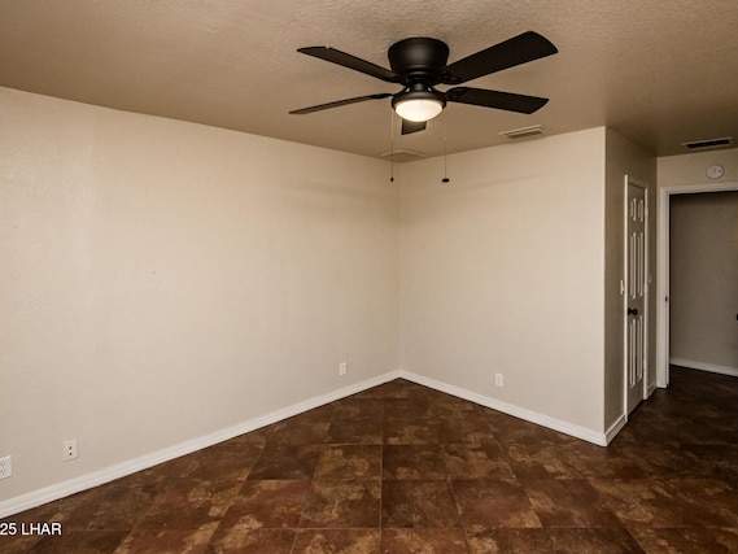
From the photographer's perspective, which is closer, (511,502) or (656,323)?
(511,502)

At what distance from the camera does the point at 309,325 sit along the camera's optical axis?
13.2ft

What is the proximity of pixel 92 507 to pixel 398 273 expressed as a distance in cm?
334

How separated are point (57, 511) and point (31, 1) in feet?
8.66

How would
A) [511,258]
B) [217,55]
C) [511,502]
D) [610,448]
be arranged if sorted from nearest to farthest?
[217,55] → [511,502] → [610,448] → [511,258]

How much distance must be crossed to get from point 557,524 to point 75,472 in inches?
116

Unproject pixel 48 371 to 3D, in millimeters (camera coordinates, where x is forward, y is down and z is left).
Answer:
(2685, 579, 1956)

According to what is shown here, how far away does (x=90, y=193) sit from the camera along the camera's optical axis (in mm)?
2804

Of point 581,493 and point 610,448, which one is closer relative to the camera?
point 581,493

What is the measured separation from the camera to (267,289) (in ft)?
12.2

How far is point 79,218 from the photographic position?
277 centimetres

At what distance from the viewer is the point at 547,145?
11.6 ft

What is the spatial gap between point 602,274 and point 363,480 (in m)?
2.34

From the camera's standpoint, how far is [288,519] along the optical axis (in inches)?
96.4

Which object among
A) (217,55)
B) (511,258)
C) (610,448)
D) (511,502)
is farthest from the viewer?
(511,258)

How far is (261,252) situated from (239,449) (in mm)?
1570

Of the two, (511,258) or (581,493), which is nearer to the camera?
(581,493)

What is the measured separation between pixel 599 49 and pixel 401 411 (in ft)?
10.4

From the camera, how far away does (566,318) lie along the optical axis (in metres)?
3.50

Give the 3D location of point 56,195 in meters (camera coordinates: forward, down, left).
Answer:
(2.68, -0.50, 1.91)

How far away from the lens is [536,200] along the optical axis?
3648 mm

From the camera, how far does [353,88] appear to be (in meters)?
2.44

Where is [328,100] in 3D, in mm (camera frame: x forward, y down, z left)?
(2663, -1095, 247)
